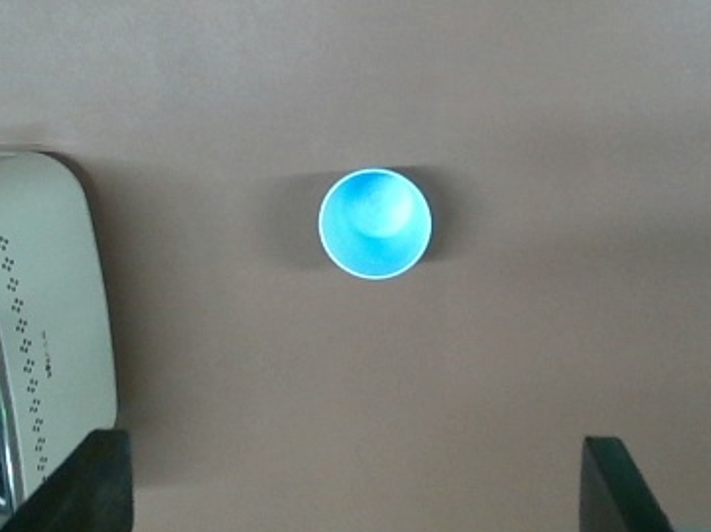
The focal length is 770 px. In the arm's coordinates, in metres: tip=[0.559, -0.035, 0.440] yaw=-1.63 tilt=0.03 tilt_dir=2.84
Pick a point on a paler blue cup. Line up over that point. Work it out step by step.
Paler blue cup: at (375, 215)
Spot straight below the gripper: (397, 205)
Offset right in the picture: about -0.018 m
Offset up in the picture: about -0.008 m
Picture right, in the arm's axes = (cos(yaw), sin(yaw)) = (cos(-1.63), sin(-1.63)) = (-0.059, -0.998)
Picture up, in the arm's axes = (-sin(yaw), cos(yaw)) = (0.998, -0.059)
Move = offset right * picture right + offset up * picture up = -0.018 * (-0.059, -0.998) + (-0.008) * (0.998, -0.059) = (-0.007, 0.018) m
Goal = tip + move = (0.559, -0.035) + (-0.007, 0.018) = (0.552, -0.017) m
Length of the move = sqrt((-0.007)^2 + 0.018^2) = 0.019 m
Lined up before moving (within 0.02 m)? 0.019 < 0.02, so yes
